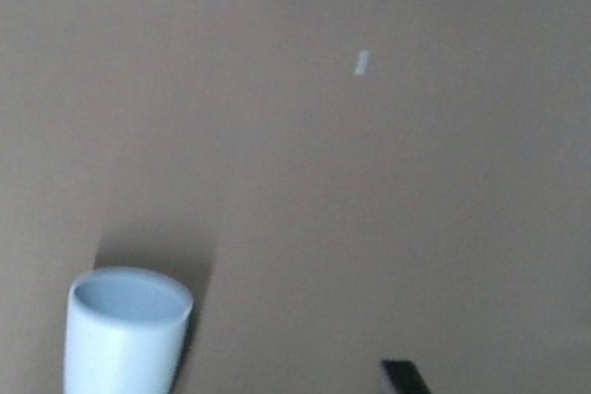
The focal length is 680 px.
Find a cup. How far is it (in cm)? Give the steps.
Pixel: (121, 363)
Edge pixels: (64, 352), (176, 378)
Apparent span = √((176 - 64)² + (378 - 352)²) = 115 px
Physical span ≈ 7.7 cm
Distance = focal length × physical span / apparent span = 680 × 7.7 / 115 = 45.5 cm
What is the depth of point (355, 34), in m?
0.46
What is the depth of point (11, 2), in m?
0.44
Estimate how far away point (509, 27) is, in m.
0.47
